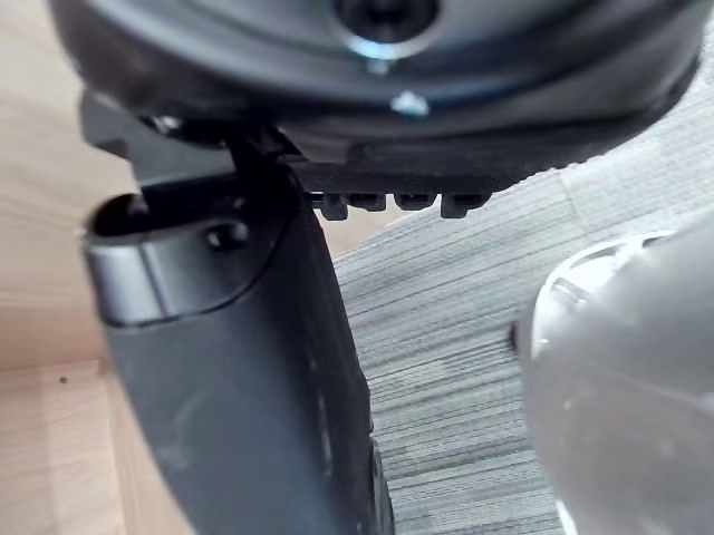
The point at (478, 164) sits 6.4cm from the camera.
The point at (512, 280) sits 54.1cm from the camera.
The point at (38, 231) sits 25.7cm from the camera.
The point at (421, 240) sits 60.5cm from the camera.
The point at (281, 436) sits 4.6cm from the camera.
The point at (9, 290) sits 29.8cm from the camera.
